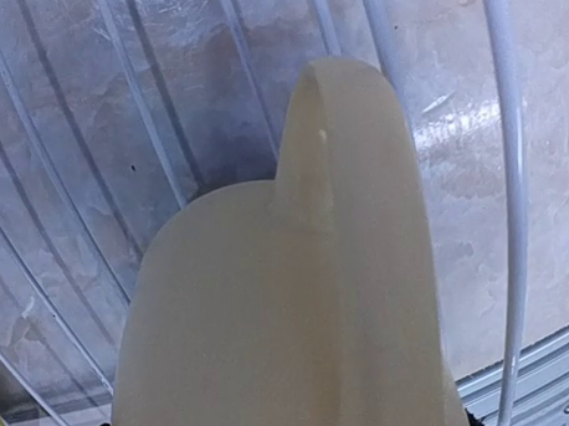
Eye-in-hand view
the point at (211,71) or the point at (272,345) in front:
The point at (272,345).
dist the point at (309,267) to the point at (272,345):
1.8 cm.
depth reading for the point at (309,267):
8.2 cm.
the point at (52,18) depth from viewpoint:
11.3 cm.
the point at (13,364) depth beyond the point at (283,72):
3.4 cm.
